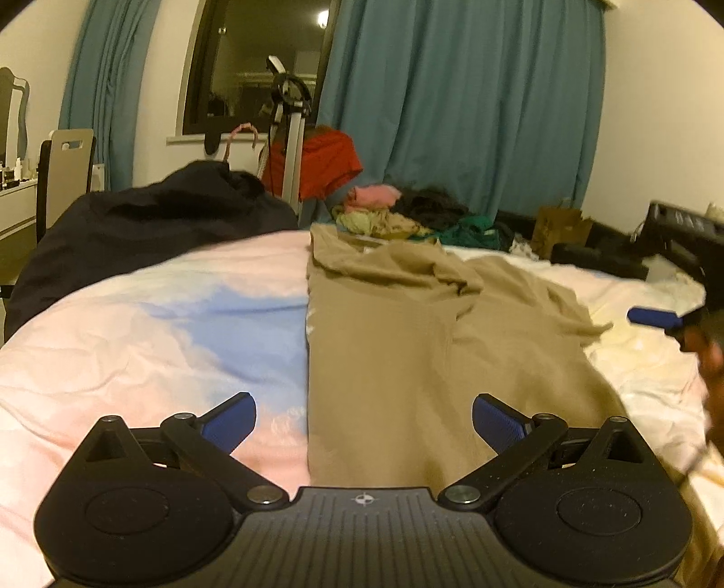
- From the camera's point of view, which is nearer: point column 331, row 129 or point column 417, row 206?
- point column 331, row 129
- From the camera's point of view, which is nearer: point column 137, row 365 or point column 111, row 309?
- point column 137, row 365
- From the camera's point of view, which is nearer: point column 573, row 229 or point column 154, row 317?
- point column 154, row 317
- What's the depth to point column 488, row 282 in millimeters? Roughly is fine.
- 491 mm
